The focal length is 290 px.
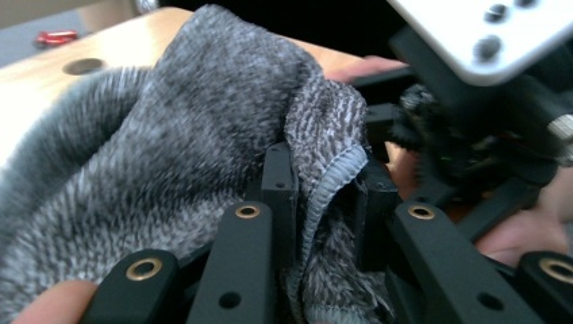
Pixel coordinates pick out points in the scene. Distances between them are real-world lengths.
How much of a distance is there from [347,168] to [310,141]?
0.051 feet

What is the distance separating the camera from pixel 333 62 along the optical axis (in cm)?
44.5

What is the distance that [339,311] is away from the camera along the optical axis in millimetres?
86

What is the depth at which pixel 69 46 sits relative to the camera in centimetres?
44.6

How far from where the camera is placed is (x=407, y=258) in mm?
64

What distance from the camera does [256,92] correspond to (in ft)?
0.333

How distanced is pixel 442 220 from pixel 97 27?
2109mm

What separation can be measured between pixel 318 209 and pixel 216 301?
4.0 cm

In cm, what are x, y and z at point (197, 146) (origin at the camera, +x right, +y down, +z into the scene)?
(-3.0, -0.5, 10.1)

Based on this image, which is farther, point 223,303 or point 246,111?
point 246,111

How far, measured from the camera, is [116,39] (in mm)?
471

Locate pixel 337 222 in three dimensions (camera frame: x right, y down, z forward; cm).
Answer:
(1.6, 1.9, 9.1)

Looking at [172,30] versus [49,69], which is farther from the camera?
[172,30]

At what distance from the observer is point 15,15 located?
1.253 m

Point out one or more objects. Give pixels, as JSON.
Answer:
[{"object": "grey cloth", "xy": [169, 135]}]

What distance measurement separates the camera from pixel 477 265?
54mm

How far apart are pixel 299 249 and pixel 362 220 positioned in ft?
0.068

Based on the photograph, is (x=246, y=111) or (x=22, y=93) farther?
(x=22, y=93)
